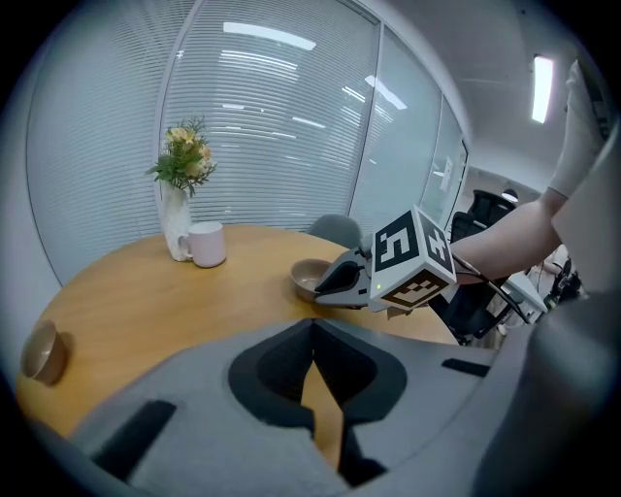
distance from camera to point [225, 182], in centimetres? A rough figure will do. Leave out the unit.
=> 58
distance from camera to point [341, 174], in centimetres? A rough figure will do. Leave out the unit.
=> 83
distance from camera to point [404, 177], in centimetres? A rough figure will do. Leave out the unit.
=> 110
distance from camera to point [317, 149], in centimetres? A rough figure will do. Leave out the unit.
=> 69
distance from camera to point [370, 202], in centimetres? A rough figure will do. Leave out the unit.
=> 104
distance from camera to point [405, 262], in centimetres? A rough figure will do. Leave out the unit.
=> 11
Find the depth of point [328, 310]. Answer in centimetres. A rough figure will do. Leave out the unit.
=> 27
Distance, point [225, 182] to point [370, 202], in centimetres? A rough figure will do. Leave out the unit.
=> 96
